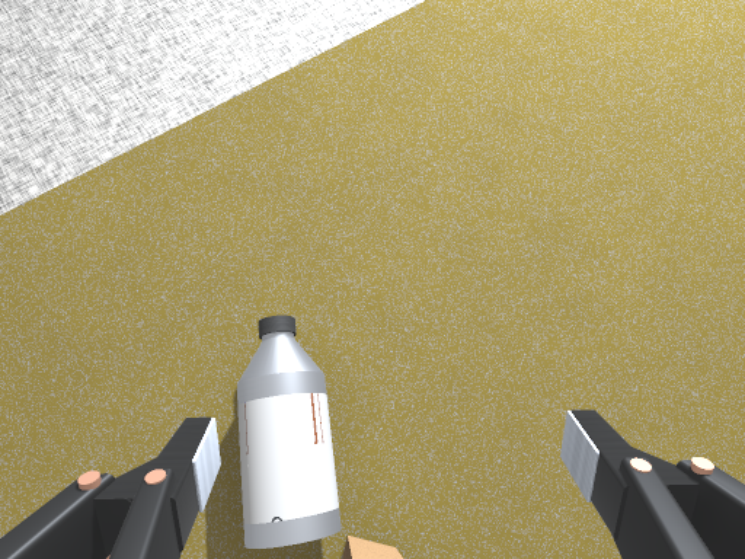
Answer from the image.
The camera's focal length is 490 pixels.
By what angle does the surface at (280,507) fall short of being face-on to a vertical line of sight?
8°
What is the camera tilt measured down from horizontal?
69°
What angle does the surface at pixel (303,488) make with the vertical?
70°
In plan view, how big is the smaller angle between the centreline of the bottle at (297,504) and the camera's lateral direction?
82°
